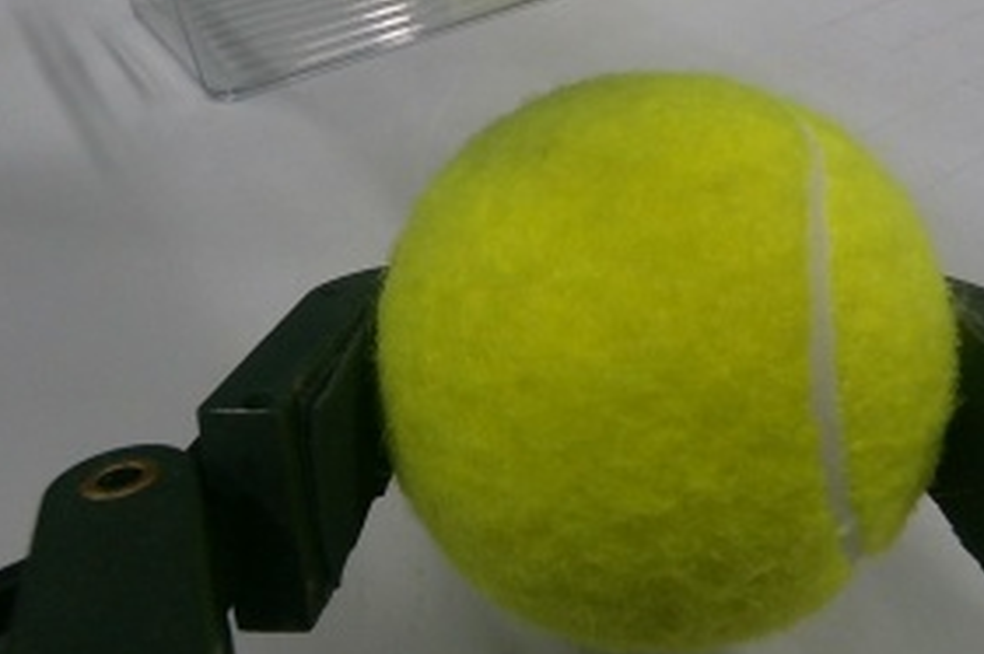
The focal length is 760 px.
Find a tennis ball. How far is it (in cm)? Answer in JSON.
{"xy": [670, 327], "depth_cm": 5.1}
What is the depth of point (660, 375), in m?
0.051
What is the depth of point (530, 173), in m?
0.058
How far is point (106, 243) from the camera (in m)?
0.195
